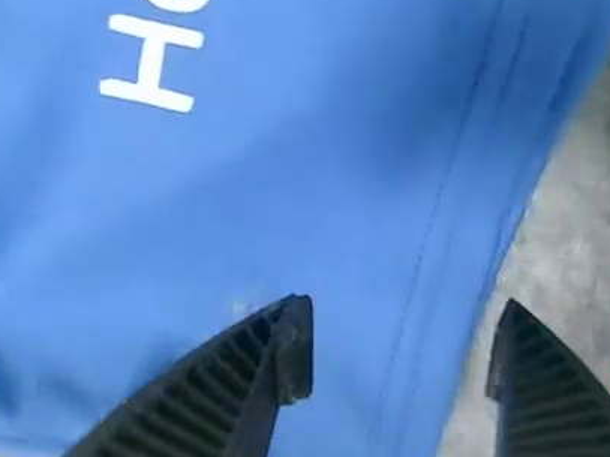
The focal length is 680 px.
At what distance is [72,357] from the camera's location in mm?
189

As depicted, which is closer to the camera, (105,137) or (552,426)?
(552,426)

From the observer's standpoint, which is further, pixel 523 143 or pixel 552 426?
pixel 523 143

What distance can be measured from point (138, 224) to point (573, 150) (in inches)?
4.18

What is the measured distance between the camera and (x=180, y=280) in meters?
0.177

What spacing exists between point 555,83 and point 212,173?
3.21 inches

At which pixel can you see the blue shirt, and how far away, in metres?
(236,147), 0.161 metres

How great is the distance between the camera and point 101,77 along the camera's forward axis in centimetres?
15.7

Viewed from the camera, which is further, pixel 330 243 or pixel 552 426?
pixel 330 243

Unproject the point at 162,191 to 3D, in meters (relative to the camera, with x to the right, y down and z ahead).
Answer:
(-0.035, -0.009, 0.168)

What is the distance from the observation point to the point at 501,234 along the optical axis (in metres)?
0.162

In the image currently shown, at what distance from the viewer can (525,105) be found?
0.491ft

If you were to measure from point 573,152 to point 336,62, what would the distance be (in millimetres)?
59

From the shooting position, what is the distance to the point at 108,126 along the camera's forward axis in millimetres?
162

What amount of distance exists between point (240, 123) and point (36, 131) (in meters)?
0.049

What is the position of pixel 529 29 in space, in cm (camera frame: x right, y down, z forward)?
(4.8, -4.3, 14.3)

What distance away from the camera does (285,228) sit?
0.168 metres

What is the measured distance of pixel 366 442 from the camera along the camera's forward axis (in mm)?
191
